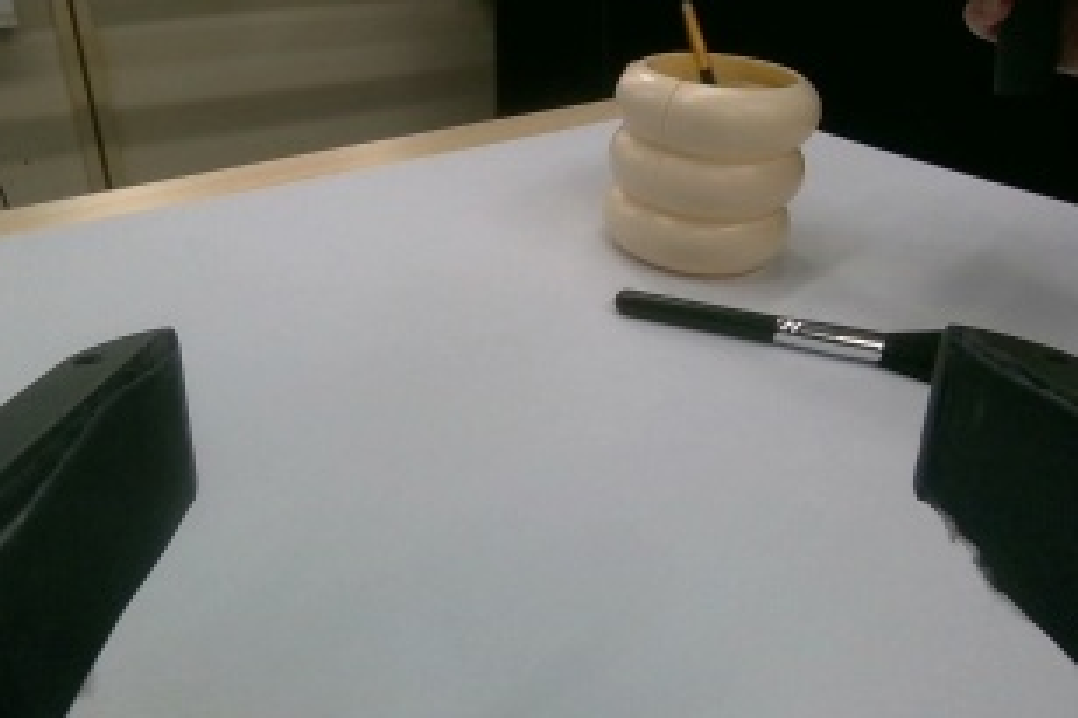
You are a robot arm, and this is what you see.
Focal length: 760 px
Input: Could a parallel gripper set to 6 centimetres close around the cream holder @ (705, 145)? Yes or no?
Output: No
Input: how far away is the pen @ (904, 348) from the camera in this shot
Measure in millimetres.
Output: About 328 millimetres
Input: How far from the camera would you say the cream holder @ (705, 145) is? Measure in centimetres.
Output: About 36.4 centimetres
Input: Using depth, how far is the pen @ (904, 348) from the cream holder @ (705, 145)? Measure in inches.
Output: About 5.0 inches
